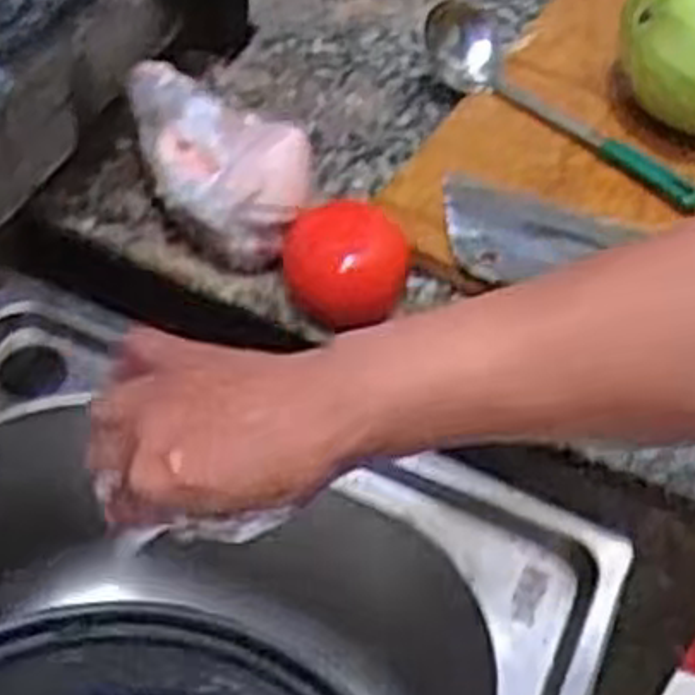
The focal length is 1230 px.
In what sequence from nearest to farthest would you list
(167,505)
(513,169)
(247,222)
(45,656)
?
(45,656) → (167,505) → (247,222) → (513,169)

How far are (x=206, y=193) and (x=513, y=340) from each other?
25.4 cm

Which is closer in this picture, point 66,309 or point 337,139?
point 66,309

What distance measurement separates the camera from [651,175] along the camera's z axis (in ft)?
2.452

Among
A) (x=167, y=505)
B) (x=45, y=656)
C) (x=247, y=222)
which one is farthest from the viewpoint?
(x=247, y=222)

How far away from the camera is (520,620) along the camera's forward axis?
612mm

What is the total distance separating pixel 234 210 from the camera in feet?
2.177

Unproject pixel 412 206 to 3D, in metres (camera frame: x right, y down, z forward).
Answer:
(0.039, -0.084, 0.724)

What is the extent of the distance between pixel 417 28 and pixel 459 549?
402mm

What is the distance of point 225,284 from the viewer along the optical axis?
2.283 feet

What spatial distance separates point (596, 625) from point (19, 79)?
386 millimetres

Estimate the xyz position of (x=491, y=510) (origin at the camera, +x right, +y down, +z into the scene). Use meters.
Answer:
(0.072, 0.081, 0.628)

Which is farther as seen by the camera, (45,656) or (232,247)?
(232,247)

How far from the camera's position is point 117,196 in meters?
0.733

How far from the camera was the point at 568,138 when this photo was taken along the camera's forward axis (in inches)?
30.31

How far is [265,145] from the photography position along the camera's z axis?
0.652 meters

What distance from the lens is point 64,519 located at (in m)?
0.730

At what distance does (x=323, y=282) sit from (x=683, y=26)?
0.851ft

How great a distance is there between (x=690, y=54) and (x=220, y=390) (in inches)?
14.54

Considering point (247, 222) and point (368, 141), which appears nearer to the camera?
point (247, 222)

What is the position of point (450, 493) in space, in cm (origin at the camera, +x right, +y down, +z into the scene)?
(5.2, 7.3, 62.9)

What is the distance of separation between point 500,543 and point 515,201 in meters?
0.212

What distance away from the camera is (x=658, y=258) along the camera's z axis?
1.480 feet
